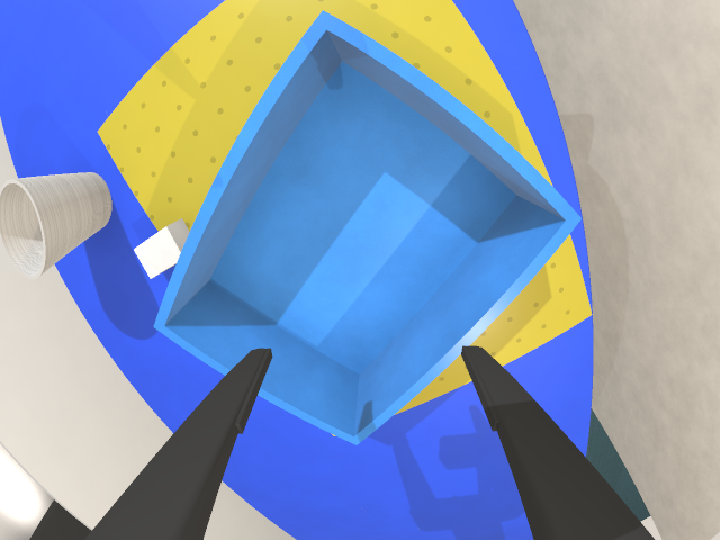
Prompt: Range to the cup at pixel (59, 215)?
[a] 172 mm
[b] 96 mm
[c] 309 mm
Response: a

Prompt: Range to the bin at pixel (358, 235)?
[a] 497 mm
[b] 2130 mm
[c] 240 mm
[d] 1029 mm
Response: c

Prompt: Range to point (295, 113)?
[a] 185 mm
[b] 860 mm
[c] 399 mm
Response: a

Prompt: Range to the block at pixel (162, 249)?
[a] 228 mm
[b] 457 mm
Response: a

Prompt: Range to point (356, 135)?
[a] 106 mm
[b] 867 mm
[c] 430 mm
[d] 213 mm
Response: d

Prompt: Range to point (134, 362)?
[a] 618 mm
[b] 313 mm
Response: b

